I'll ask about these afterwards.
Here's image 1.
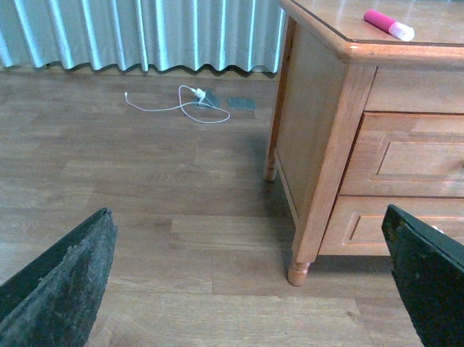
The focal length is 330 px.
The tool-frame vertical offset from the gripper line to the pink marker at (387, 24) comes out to 7 millimeters up.
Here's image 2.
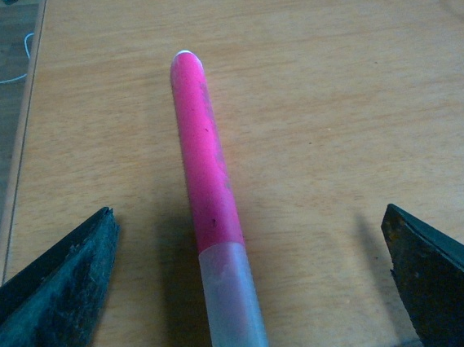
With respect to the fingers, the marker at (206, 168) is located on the left.
